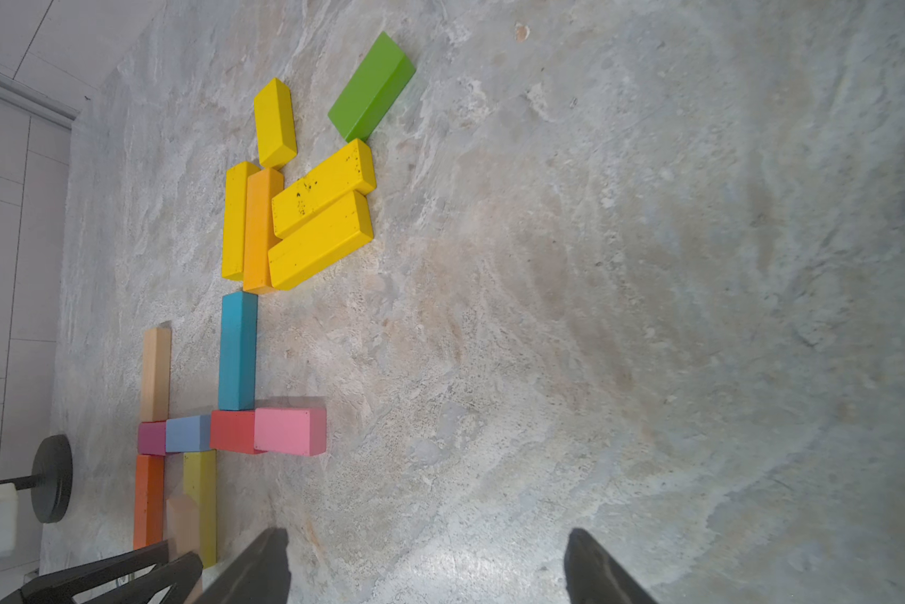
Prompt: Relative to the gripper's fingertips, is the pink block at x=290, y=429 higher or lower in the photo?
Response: higher

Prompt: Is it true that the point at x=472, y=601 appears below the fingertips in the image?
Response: yes

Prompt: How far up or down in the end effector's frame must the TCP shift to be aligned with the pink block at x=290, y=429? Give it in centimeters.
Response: 7.6 cm down

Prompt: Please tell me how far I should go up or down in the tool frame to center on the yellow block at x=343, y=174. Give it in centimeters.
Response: 7.2 cm up

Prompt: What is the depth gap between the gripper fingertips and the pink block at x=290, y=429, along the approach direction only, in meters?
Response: approximately 0.133 m

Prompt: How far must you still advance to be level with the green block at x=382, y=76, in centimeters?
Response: approximately 21.1 cm

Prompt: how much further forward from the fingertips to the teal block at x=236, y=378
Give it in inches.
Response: approximately 7.1 in

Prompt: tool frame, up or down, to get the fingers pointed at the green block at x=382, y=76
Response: up

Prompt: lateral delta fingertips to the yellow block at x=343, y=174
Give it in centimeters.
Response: 5.5 cm left

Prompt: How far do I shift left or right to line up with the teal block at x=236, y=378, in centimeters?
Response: 15.0 cm left

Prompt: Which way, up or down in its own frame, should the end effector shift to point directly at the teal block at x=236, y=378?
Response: down

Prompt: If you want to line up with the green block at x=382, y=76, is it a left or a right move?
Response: left

